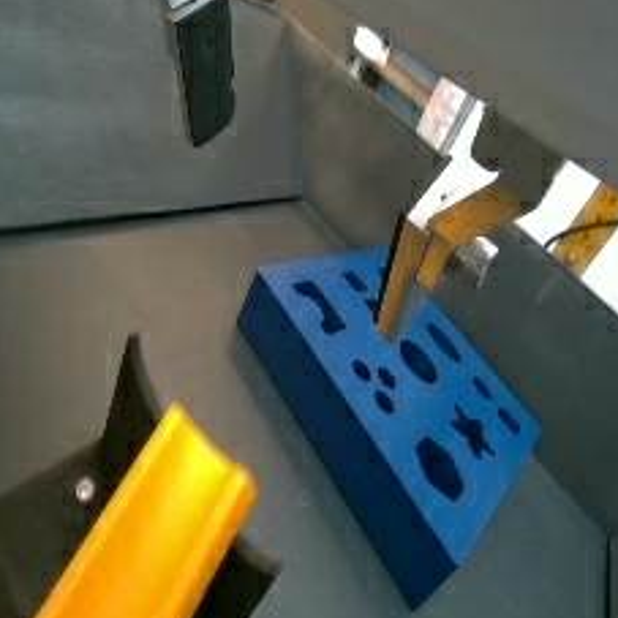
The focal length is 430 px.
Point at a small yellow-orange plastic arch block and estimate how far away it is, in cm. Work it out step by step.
Location: (153, 554)
Endpoints: (98, 518), (206, 586)
Size in the image = sqrt((206 - 98)^2 + (586 - 518)^2) = 128 px
Real size ≈ 5.2 cm
Depth = focal length * real size / size in the image = 430 * 5.2 / 128 = 17.5 cm
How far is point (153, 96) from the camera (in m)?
0.448
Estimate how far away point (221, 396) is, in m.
0.340
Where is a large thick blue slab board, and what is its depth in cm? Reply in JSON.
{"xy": [423, 439], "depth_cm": 34.2}
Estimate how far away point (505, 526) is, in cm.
39.9
